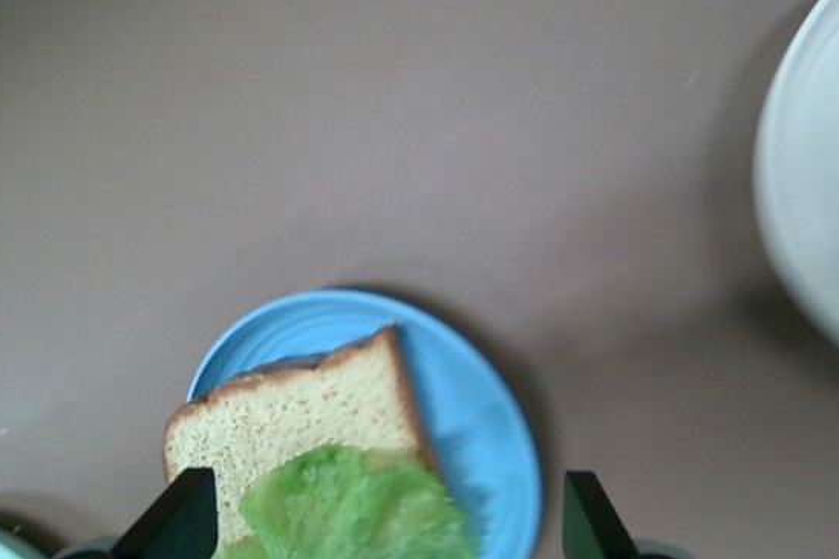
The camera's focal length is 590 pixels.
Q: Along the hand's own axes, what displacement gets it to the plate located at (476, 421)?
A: Right: 1.3 in, down: 1.4 in, forward: 5.6 in.
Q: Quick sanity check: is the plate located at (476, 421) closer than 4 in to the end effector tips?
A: No.
